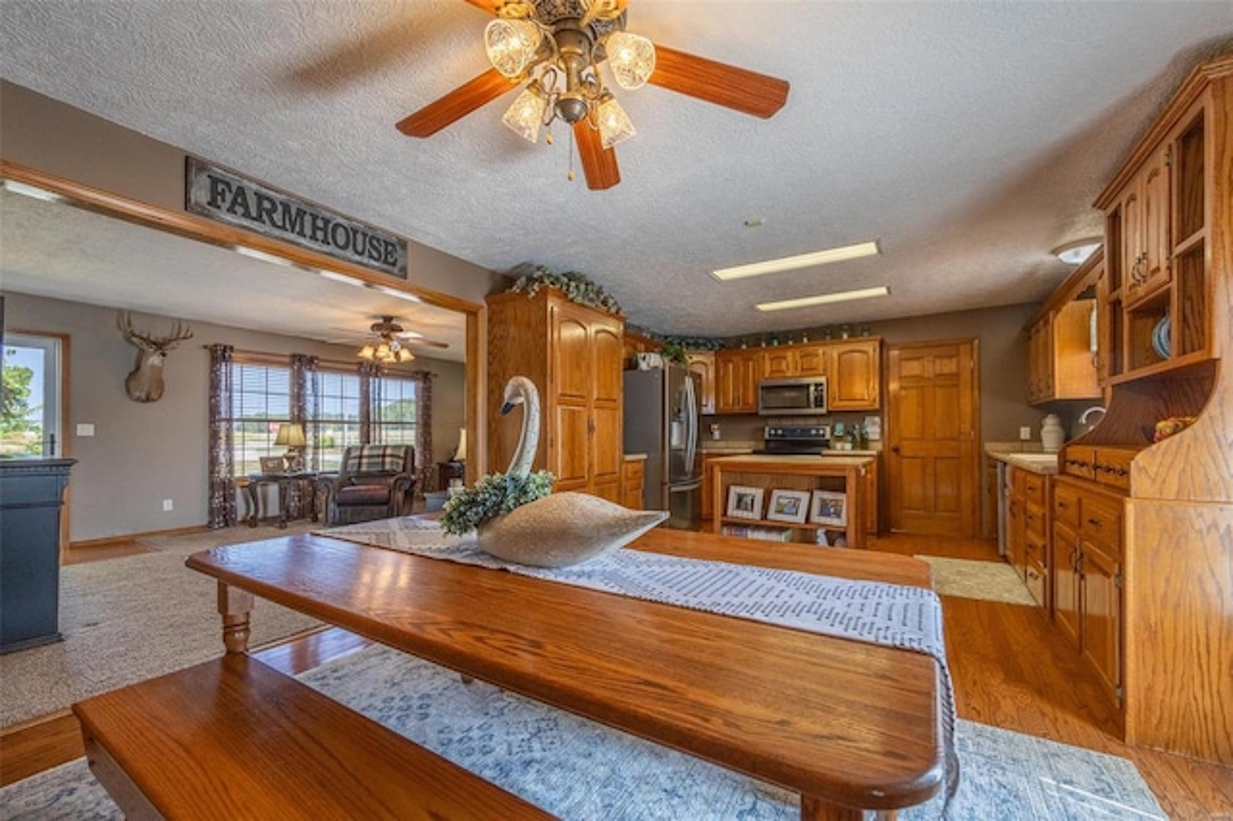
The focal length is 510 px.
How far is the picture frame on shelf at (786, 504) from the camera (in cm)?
348.0
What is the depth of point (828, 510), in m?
3.367
